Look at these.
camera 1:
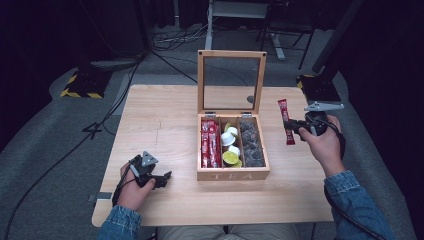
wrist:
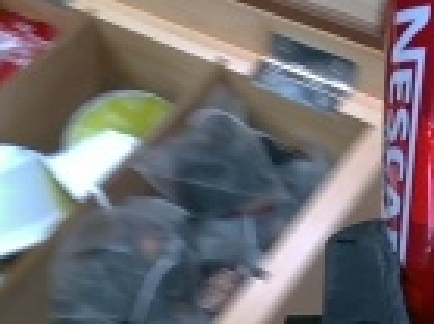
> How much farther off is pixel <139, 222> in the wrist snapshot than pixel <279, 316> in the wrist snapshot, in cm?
3.1 cm
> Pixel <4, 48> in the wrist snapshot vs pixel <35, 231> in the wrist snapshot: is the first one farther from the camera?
Yep
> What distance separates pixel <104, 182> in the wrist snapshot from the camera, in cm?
23.8 cm
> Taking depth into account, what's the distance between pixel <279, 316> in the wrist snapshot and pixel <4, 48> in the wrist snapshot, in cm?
19.9 cm
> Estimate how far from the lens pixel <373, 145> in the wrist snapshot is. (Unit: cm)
22.4 cm
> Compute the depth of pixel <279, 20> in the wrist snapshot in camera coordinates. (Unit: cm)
25.7 cm
